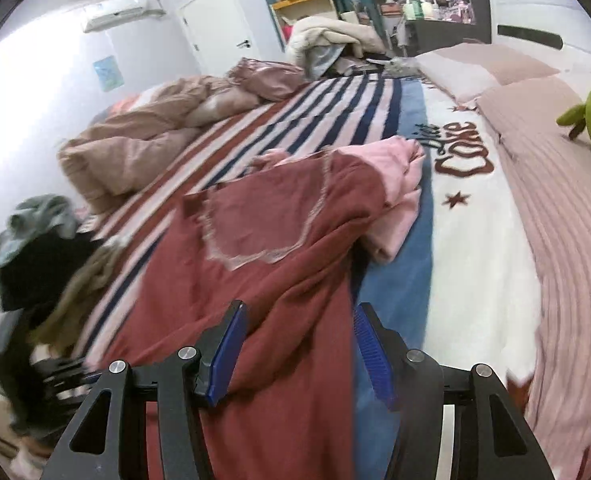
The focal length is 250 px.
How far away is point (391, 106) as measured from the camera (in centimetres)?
55.1

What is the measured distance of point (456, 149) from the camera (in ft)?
1.094

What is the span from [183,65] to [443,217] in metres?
3.555

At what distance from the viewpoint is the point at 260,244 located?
0.289m

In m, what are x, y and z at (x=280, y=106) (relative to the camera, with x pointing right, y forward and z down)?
(-0.056, 0.813, -0.492)

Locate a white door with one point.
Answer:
[216,27]

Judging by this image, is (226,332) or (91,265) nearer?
(226,332)

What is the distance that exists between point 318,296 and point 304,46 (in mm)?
1659

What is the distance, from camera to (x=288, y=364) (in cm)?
18.2

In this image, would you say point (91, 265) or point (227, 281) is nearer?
point (227, 281)

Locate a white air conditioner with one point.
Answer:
[116, 12]

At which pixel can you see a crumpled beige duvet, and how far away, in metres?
(135, 143), 0.605 metres

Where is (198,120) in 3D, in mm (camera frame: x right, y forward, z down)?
(-394, 867, -489)

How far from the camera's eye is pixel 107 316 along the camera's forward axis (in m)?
0.294

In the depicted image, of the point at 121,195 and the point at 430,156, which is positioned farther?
the point at 121,195

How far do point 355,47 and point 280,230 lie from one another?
1.669m

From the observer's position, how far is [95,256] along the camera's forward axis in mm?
351

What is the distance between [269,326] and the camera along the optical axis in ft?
0.638

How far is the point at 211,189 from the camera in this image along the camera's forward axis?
417 mm

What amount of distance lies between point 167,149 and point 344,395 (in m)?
0.813
